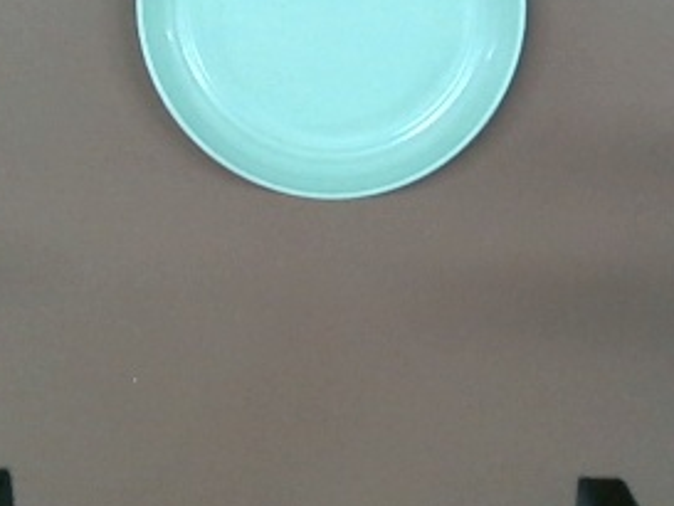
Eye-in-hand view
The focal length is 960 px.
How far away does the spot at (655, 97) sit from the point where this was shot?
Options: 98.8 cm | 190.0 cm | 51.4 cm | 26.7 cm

51.4 cm

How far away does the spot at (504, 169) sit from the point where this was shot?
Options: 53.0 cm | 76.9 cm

53.0 cm

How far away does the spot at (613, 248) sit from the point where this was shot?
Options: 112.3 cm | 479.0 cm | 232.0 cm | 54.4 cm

54.4 cm

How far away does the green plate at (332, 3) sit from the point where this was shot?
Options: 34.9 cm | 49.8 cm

49.8 cm

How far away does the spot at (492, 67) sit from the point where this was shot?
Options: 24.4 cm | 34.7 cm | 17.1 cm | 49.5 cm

49.5 cm

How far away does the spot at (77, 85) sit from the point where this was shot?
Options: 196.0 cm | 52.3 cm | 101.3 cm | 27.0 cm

52.3 cm

